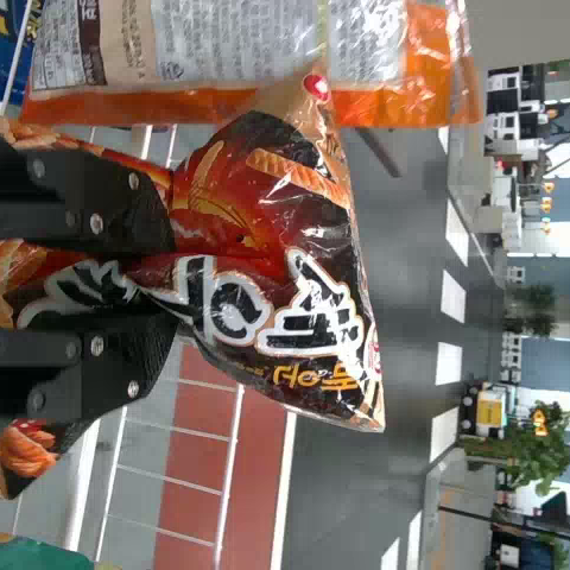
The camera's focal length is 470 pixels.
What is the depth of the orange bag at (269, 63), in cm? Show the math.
Real span ≈ 20.2 cm
Endpoints: (32, 63), (473, 63)
Apparent span = 473 - 32 = 441 px
Depth = focal length · real span / apparent span = 470 · 20.2 / 441 = 21.5 cm
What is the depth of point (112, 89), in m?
0.216
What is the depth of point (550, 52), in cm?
198.1
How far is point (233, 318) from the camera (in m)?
0.144
